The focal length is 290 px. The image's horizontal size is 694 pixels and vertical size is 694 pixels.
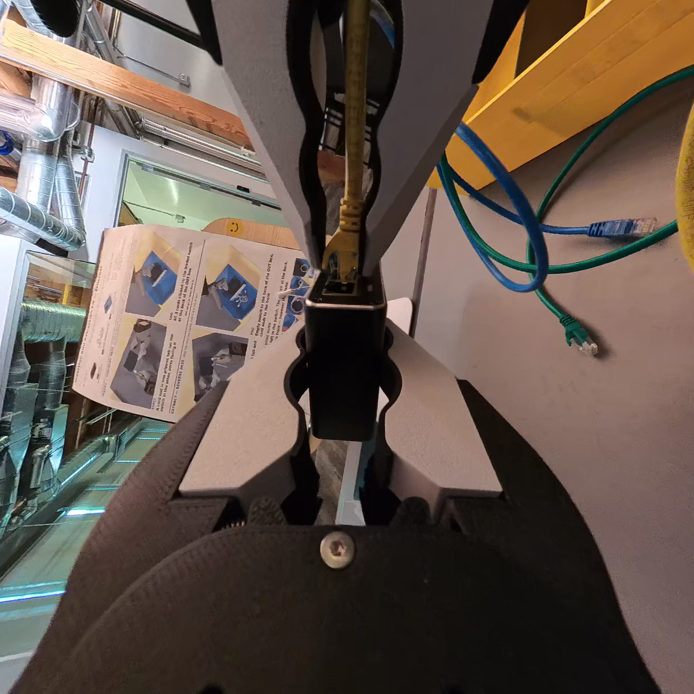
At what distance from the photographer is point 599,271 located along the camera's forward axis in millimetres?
244

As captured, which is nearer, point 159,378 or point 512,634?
point 512,634

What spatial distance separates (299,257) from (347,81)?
1.189 feet

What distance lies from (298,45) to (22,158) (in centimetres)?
391.4

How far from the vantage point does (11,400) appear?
2659 millimetres

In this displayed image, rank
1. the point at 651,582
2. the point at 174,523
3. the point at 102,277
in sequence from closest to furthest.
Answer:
the point at 174,523 → the point at 651,582 → the point at 102,277

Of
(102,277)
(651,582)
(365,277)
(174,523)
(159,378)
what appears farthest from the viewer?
(102,277)

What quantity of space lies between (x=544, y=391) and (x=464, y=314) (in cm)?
14.1

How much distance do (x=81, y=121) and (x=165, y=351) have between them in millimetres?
4305

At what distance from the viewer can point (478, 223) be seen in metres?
0.383

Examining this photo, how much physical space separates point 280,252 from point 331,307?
1.237 ft

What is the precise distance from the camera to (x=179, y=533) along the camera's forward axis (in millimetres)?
56

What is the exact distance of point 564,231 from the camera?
0.259m

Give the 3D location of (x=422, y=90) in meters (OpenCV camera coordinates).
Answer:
(0.019, -0.065, 0.074)

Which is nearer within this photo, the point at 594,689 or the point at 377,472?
the point at 594,689

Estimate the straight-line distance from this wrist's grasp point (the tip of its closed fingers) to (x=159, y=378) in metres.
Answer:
0.392

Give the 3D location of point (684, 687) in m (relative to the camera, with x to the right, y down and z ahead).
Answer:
(0.197, 0.198, 0.170)

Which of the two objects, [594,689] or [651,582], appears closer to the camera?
[594,689]

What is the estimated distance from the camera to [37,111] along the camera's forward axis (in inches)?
85.68

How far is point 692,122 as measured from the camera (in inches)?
5.38

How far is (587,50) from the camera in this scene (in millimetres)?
200

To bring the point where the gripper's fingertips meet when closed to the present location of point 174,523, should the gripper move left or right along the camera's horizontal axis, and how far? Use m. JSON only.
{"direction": "left", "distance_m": 0.034}

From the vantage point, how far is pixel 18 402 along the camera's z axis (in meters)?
2.721

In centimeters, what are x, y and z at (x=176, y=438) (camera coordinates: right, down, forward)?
(-4.4, 2.4, 7.5)

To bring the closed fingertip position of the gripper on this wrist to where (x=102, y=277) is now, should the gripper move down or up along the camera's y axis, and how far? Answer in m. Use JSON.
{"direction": "up", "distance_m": 0.104}

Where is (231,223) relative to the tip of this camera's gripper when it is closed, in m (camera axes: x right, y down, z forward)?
(-0.173, -0.172, 0.286)
